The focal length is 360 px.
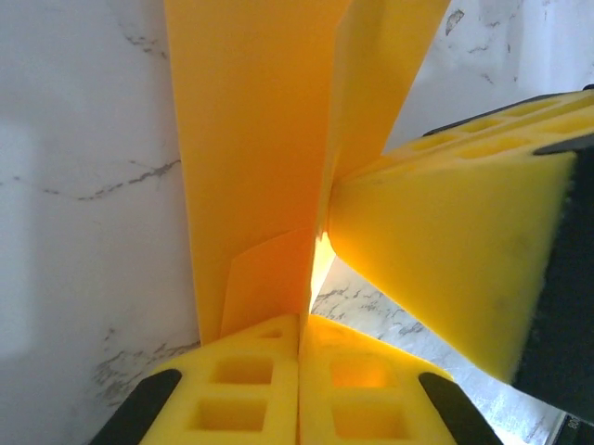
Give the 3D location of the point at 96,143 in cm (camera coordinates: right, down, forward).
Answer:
(-3.4, -1.3, 6.1)

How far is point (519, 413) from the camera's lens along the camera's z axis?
0.231 m

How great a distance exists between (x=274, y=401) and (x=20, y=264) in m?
0.045

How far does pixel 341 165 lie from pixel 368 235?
0.031m

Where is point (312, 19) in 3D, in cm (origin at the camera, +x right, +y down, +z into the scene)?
(0.4, -4.9, 8.7)

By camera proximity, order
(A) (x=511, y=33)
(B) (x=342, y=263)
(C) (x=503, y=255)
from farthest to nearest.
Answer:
(A) (x=511, y=33), (B) (x=342, y=263), (C) (x=503, y=255)

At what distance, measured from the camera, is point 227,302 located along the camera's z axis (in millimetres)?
81

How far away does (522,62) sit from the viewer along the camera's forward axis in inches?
6.61

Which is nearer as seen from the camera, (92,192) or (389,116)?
(92,192)

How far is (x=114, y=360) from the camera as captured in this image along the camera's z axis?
0.067 meters

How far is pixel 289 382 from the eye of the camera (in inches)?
2.41

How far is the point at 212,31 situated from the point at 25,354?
66mm

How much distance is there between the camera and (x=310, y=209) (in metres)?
0.094

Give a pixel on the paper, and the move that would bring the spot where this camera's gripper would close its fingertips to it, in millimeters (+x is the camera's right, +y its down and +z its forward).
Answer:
[251,138], offset (-11, -48, -15)

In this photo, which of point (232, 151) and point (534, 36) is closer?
point (232, 151)

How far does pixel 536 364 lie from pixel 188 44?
0.079 metres

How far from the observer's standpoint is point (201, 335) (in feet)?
0.255

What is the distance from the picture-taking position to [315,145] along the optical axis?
92mm
